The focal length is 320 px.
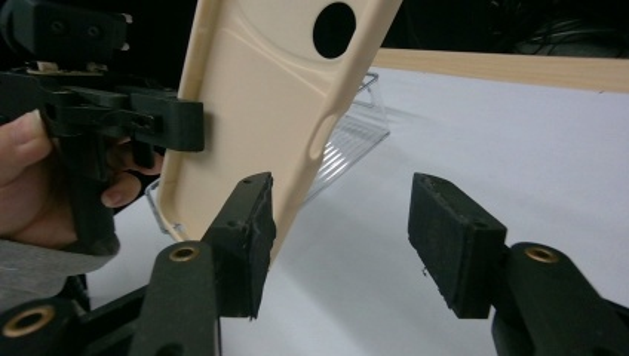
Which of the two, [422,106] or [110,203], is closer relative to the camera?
[110,203]

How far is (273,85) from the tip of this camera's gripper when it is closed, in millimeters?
49

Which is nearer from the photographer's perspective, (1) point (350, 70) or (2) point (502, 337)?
(2) point (502, 337)

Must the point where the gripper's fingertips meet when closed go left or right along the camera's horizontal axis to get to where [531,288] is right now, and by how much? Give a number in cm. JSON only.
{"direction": "right", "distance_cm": 3.0}

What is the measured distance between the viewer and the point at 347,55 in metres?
0.095

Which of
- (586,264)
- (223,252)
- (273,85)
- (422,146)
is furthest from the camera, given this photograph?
(422,146)

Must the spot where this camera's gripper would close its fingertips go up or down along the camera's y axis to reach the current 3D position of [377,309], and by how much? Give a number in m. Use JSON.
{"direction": "down", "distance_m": 0.087}

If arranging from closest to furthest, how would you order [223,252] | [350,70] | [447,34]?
[223,252] → [350,70] → [447,34]

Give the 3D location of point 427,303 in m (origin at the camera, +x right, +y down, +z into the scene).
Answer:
(0.078, 0.086, 0.219)

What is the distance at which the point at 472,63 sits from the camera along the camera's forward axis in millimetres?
463

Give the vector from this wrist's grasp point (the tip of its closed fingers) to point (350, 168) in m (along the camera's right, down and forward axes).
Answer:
(0.032, -0.016, 0.242)

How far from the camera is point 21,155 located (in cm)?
16.6

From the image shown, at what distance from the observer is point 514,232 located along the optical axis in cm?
23.4

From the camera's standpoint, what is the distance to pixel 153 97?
0.150 m

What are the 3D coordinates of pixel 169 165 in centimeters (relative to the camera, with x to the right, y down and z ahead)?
(-7.8, -0.6, 17.4)

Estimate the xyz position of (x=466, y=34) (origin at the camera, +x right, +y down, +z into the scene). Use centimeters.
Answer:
(70.5, -65.8, 148.0)

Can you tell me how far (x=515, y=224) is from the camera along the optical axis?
23.7 centimetres

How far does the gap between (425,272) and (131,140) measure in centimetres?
22.3

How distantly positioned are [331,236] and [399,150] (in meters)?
0.125

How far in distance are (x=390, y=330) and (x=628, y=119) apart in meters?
0.267

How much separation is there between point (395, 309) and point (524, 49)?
1.770 m

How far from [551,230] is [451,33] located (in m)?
1.546

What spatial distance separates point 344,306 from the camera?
0.785ft

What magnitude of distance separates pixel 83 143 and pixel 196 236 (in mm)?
83

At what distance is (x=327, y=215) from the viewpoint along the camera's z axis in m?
0.316

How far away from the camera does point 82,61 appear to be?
196mm

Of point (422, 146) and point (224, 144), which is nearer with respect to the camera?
point (224, 144)
